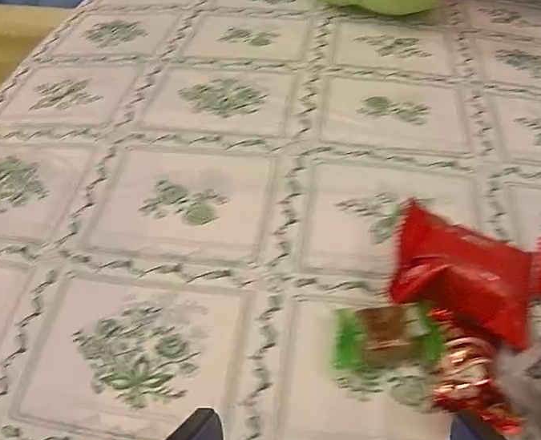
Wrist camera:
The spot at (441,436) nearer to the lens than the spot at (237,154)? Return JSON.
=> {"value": true}
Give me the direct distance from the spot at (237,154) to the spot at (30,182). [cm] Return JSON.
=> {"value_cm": 11.3}
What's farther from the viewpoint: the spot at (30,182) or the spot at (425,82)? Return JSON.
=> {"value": "spot at (425,82)"}
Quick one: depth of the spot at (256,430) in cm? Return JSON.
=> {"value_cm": 20.4}
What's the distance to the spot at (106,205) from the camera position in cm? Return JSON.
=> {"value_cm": 29.2}
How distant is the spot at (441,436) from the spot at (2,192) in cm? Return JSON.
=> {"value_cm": 24.6}
